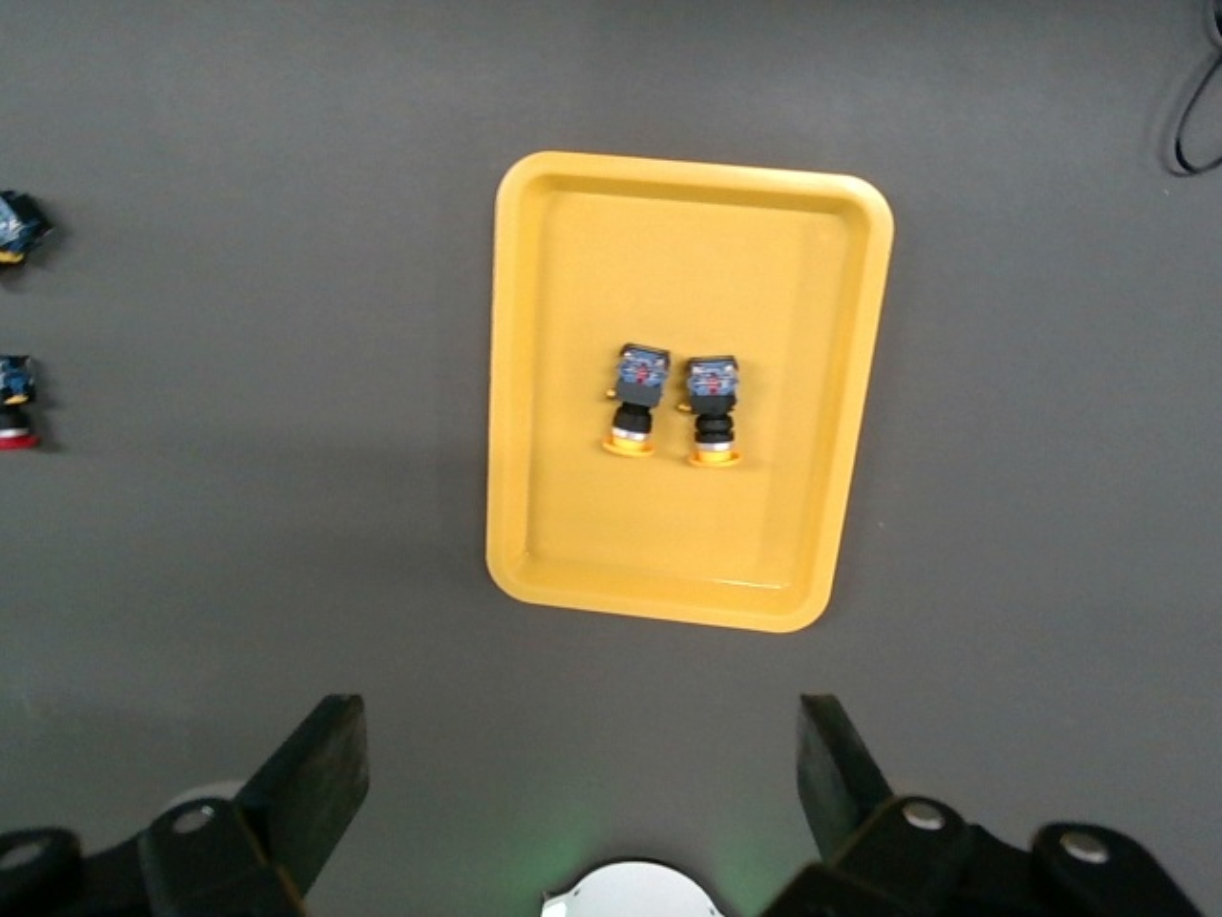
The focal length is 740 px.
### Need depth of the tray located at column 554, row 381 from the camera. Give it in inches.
22.1 in

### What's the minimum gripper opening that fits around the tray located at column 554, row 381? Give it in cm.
26.8 cm

